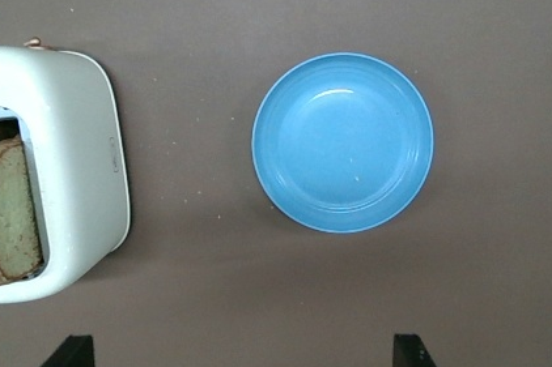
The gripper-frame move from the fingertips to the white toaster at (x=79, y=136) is 171 mm left, 52 mm up and 302 mm forward.
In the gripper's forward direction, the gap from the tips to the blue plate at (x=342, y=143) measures 411 mm.
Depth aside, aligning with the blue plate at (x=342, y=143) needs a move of 82 mm right and 39 mm up.
